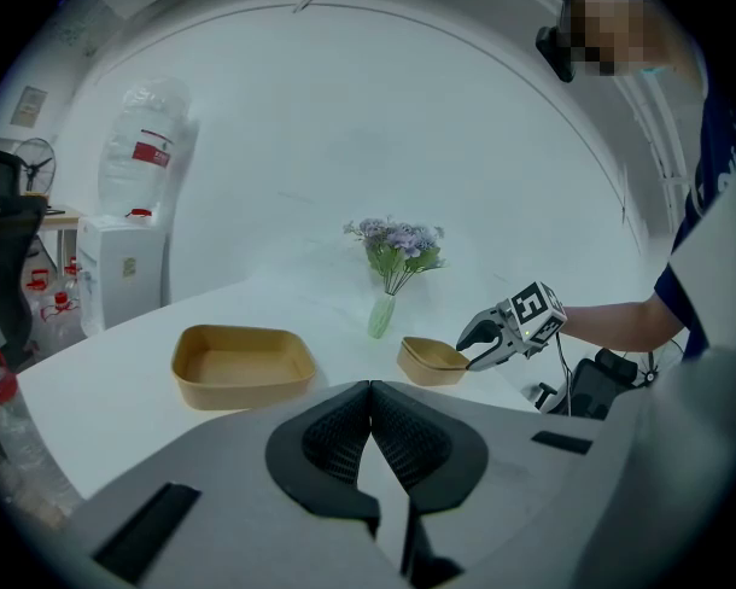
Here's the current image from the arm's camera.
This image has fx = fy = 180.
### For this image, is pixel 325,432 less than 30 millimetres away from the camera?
Nope.

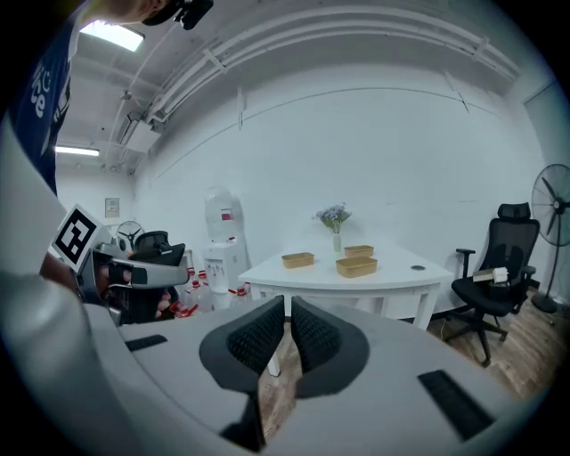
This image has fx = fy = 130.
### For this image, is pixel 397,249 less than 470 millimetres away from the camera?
Nope.

